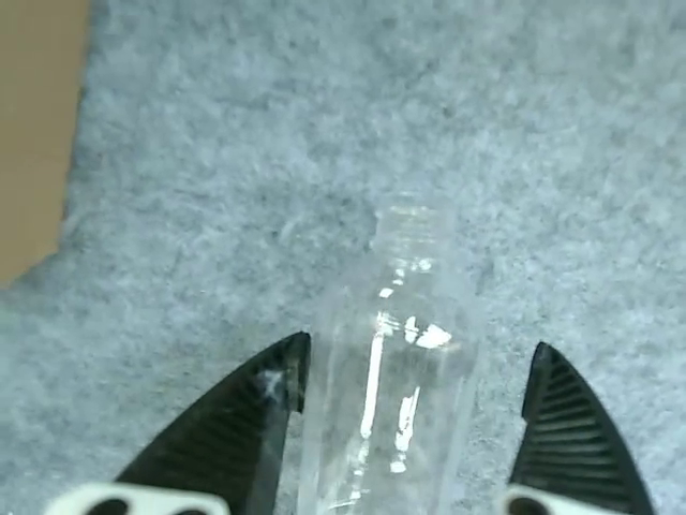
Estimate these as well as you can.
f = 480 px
* **pixel (332, 189) / pixel (293, 432) distance (millimetres):** 75
* **pixel (181, 403) depth estimate (millimetres):** 151
* **pixel (293, 432) distance to camera (millimetres):** 147
* **depth reading for pixel (332, 189) (millimetres):** 125
* **Euclidean distance pixel (84, 189) to pixel (181, 403) (millimetres):** 70
* **pixel (361, 421) depth (millimetres):** 143
* **front-most of pixel (84, 189), pixel (497, 465):** pixel (84, 189)
* **Euclidean distance pixel (474, 107) to pixel (497, 465) (millimetres):** 115
